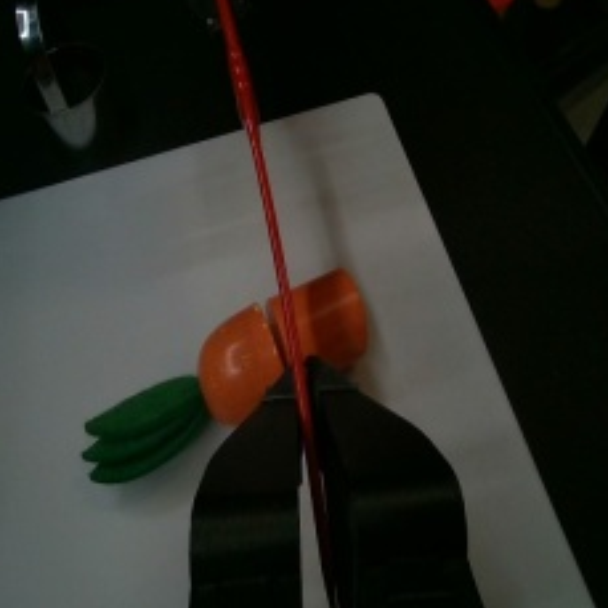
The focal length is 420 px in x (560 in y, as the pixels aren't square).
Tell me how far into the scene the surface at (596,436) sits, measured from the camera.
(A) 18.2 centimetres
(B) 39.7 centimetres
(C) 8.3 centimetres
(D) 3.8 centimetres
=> A
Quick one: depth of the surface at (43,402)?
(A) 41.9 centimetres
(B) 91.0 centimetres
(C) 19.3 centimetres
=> C
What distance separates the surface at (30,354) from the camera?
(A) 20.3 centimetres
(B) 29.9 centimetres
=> A
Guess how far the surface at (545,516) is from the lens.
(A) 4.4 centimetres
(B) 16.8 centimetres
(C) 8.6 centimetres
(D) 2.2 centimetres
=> B
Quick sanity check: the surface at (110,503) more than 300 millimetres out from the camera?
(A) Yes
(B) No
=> B
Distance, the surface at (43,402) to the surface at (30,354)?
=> 2.3 centimetres
